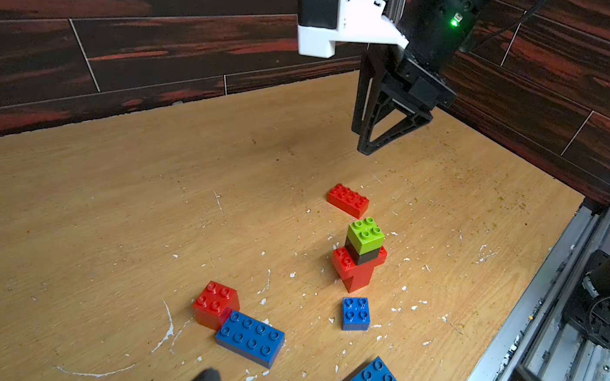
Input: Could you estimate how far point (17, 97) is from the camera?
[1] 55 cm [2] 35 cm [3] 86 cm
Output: [1]
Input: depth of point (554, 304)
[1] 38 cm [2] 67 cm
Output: [1]
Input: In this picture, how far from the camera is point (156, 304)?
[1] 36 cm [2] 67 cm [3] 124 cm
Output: [1]
